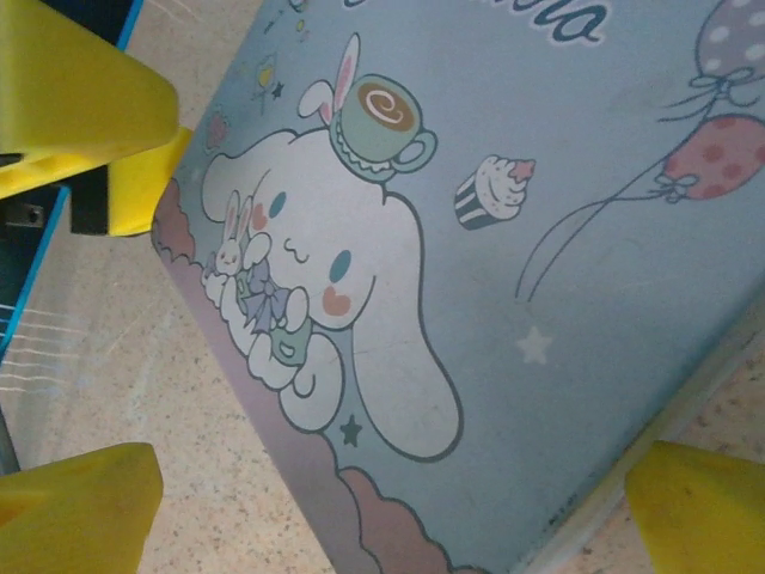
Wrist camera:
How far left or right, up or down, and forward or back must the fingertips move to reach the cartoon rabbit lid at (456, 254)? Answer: Right 1.2 centimeters, up 4.0 centimeters, forward 1.4 centimeters.
